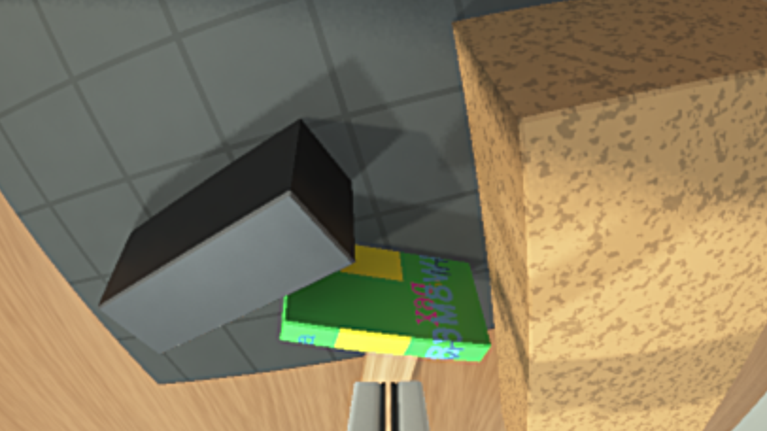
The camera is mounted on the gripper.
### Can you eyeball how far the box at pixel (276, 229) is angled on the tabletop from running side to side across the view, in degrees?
31

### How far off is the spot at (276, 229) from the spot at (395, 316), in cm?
6

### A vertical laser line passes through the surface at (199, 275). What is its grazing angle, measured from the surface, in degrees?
90

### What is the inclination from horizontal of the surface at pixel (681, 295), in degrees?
0

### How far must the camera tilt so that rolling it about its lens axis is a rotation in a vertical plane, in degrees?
51

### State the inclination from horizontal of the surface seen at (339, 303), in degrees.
90

